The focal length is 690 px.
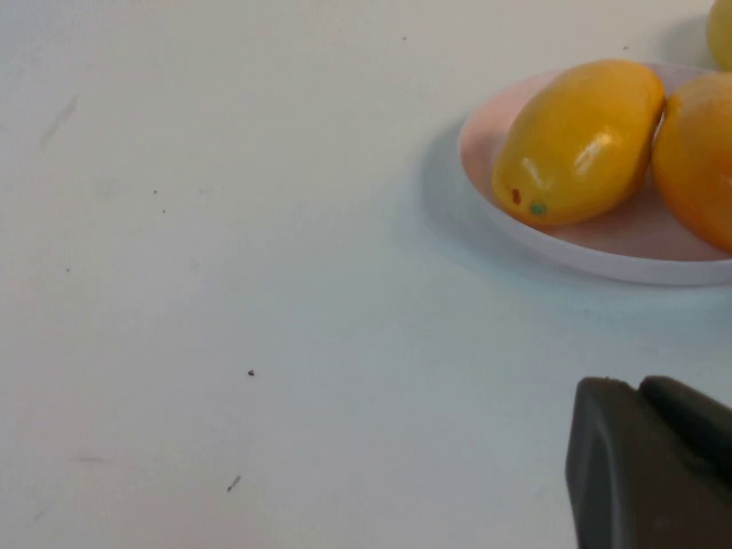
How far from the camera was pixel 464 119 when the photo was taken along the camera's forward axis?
1.399 ft

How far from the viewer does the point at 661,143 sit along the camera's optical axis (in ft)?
0.989

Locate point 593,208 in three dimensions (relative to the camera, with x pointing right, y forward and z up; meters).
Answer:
(0.102, 0.306, 0.033)

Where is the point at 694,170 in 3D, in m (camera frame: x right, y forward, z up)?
(0.135, 0.282, 0.046)

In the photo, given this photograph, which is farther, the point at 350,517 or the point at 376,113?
the point at 376,113

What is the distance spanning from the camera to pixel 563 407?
263 mm

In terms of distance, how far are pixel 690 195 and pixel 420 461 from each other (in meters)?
0.154

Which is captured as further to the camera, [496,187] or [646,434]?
[496,187]

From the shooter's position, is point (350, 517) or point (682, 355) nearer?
point (350, 517)

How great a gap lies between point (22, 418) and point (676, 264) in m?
0.277

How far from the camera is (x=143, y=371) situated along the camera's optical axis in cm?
30.2

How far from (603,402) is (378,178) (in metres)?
0.302

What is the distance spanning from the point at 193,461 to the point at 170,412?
2.8 cm

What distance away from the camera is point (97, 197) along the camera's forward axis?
0.410 metres

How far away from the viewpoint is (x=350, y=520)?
0.784 feet

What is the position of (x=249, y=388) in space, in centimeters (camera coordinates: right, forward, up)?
(-4.7, 28.8, -4.4)

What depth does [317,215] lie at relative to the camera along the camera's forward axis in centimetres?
37.2

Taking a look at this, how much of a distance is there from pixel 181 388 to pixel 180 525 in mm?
64

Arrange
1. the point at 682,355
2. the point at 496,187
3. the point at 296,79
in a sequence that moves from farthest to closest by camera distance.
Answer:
1. the point at 296,79
2. the point at 496,187
3. the point at 682,355

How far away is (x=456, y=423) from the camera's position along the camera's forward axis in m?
0.263

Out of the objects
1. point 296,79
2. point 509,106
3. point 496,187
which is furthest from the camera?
point 296,79

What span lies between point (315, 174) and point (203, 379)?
6.07 inches

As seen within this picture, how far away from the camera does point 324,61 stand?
0.510 m
